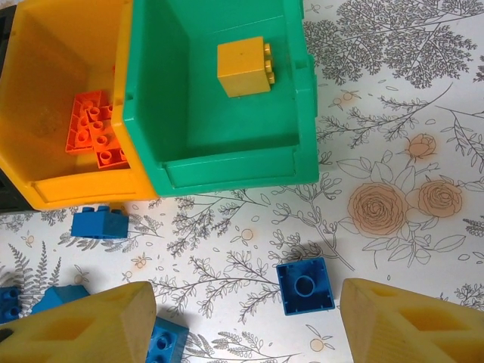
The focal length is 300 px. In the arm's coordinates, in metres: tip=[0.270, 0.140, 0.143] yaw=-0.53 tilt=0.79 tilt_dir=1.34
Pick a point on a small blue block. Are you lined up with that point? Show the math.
Small blue block: pixel (305, 285)
Going straight down, the gripper lands at: (294, 284)
Error right in the picture ~ 0.007 m
Error up in the picture ~ -0.002 m
Picture right, in the arm's axes = (cos(yaw), sin(yaw)) = (cos(-0.53), sin(-0.53)) = (0.863, -0.506)
Picture up, in the arm's axes = (-sin(yaw), cos(yaw)) = (0.506, 0.863)
Move = error right * picture right + error up * picture up = 0.007 * (0.863, -0.506) + (-0.002) * (0.506, 0.863) = (0.005, -0.005) m
Target = tip + move = (0.270, 0.140) + (0.005, -0.005) = (0.275, 0.135) m
Length of the move = sqrt(0.005**2 + (-0.005)**2) = 0.007 m
Lined up (within 0.02 m)? 0.007 < 0.02, so yes
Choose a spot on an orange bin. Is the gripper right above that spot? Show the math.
Orange bin: pixel (66, 43)
Going straight down, the gripper lands at: (294, 284)
Error right in the picture ~ -0.206 m
Error up in the picture ~ 0.226 m
Picture right, in the arm's axes = (cos(yaw), sin(yaw)) = (cos(-0.53), sin(-0.53)) = (0.863, -0.506)
Picture up, in the arm's axes = (-sin(yaw), cos(yaw)) = (0.506, 0.863)
Move = error right * picture right + error up * picture up = -0.206 * (0.863, -0.506) + 0.226 * (0.506, 0.863) = (-0.063, 0.299) m
Target = tip + move = (0.270, 0.140) + (-0.063, 0.299) = (0.207, 0.439) m
Length of the move = sqrt((-0.063)**2 + 0.299**2) = 0.306 m
Lined up (within 0.02 m)? 0.306 >= 0.02, so no
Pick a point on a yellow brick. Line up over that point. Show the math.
Yellow brick: pixel (244, 60)
Going straight down, the gripper lands at: (294, 284)
Error right in the picture ~ -0.025 m
Error up in the picture ~ 0.167 m
Picture right, in the arm's axes = (cos(yaw), sin(yaw)) = (cos(-0.53), sin(-0.53)) = (0.863, -0.506)
Picture up, in the arm's axes = (-sin(yaw), cos(yaw)) = (0.506, 0.863)
Move = error right * picture right + error up * picture up = -0.025 * (0.863, -0.506) + 0.167 * (0.506, 0.863) = (0.063, 0.157) m
Target = tip + move = (0.270, 0.140) + (0.063, 0.157) = (0.333, 0.297) m
Length of the move = sqrt(0.063**2 + 0.157**2) = 0.169 m
Already lined up (within 0.02 m)? 0.169 >= 0.02, so no
